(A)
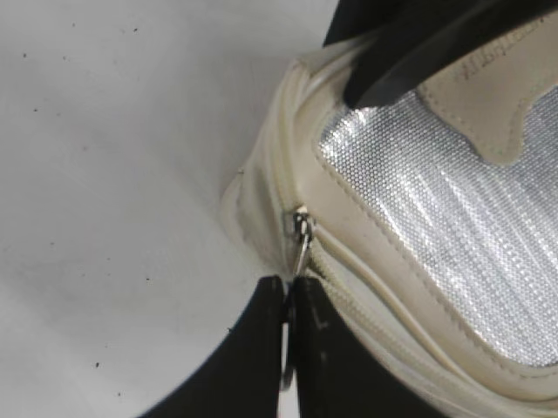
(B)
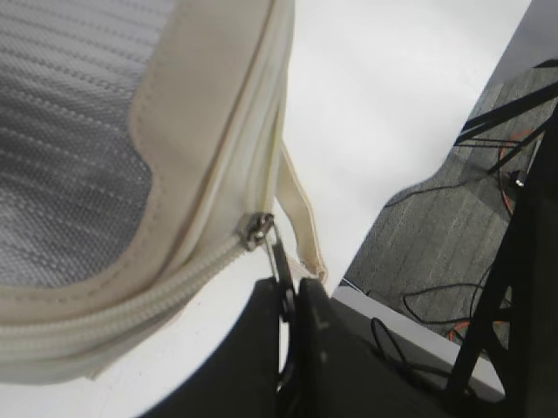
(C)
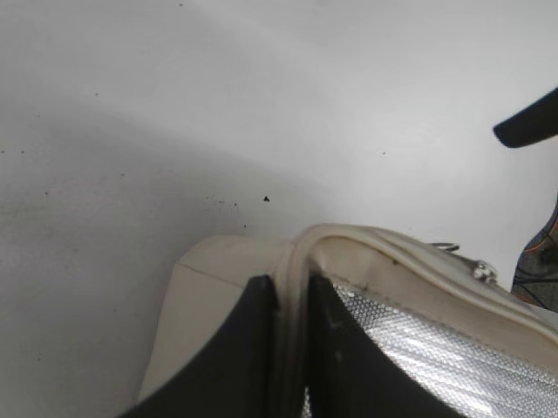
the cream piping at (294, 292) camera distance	10.9 centimetres
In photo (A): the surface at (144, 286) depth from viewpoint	22.6 centimetres
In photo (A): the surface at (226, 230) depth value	24.1 centimetres
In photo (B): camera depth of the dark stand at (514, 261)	40.6 centimetres
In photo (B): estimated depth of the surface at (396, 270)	145.3 centimetres
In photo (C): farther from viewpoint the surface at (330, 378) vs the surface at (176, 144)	the surface at (176, 144)
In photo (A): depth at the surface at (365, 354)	8.1 centimetres
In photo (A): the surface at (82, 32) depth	23.7 centimetres
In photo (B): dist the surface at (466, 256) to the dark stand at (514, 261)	125.6 centimetres
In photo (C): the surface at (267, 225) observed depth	26.1 centimetres
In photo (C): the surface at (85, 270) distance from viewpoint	22.7 centimetres
